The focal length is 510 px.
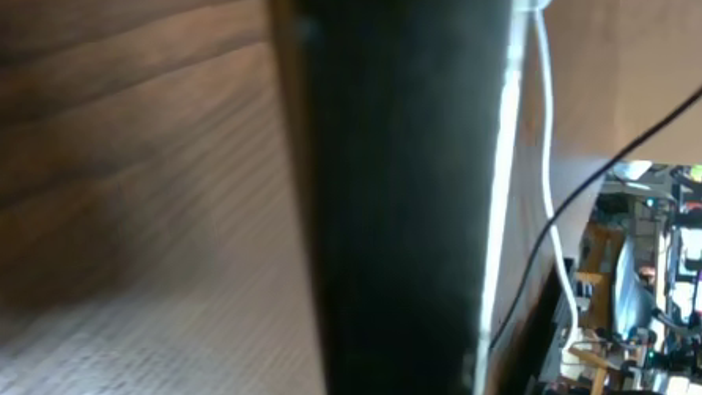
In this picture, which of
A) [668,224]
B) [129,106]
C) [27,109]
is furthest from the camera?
[668,224]

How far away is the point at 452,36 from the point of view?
47 mm

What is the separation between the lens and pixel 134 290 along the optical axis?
0.532ft

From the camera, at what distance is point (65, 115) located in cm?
14.3

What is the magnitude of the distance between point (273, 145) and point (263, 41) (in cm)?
3.8

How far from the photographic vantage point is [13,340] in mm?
137

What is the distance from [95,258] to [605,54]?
0.708 m

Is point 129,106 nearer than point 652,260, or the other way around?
point 129,106

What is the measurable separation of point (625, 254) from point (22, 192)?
82.16 inches

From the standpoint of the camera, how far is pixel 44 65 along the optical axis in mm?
139

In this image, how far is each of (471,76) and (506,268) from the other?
1.375 ft

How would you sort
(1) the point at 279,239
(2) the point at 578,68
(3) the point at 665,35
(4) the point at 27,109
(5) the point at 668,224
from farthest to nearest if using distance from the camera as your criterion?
(5) the point at 668,224
(3) the point at 665,35
(2) the point at 578,68
(1) the point at 279,239
(4) the point at 27,109

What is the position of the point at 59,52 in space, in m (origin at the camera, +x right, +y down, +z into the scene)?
(-0.073, -0.036, 0.141)

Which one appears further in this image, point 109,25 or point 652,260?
point 652,260

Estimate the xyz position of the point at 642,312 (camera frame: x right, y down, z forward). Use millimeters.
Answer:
(1147, 450, 1856)

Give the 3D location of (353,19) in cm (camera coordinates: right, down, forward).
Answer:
(0.0, -1.6, 4.7)

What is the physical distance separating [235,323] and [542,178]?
1.250 ft

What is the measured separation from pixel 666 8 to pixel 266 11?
2.339 feet

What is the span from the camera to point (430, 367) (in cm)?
5.9

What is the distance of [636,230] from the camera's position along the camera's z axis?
2.079 meters

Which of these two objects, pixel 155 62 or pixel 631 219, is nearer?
pixel 155 62

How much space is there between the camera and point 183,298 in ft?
0.578

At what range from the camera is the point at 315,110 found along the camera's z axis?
0.163 feet
